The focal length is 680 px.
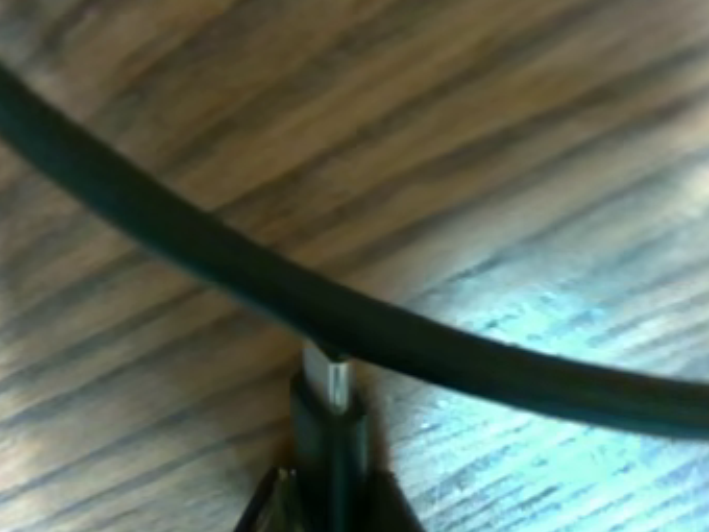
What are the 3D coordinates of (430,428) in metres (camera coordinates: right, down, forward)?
(0.010, 0.022, 0.093)

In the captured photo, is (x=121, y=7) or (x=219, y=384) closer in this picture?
(x=121, y=7)

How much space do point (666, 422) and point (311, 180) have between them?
0.057m

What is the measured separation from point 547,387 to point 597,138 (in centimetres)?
3.3

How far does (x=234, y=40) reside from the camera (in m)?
0.069

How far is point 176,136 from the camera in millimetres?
74

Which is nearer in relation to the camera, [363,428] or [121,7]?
[121,7]

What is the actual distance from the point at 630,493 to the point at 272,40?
81 mm

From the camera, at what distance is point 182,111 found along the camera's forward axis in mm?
72

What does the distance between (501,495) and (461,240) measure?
0.042m

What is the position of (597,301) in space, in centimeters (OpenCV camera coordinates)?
(3.0, 0.4, 8.5)

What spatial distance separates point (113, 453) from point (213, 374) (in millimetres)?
21

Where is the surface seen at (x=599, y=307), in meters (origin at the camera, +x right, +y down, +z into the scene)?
(0.031, 0.005, 0.085)

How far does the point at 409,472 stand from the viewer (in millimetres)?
97

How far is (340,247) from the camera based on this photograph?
0.265ft

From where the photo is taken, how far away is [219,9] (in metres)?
0.067

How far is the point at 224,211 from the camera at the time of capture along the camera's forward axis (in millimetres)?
78

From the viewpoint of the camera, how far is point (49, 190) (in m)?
0.077

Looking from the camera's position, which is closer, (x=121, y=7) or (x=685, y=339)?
(x=121, y=7)

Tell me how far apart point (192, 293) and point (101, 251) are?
0.012 metres

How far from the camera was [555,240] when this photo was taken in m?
0.081
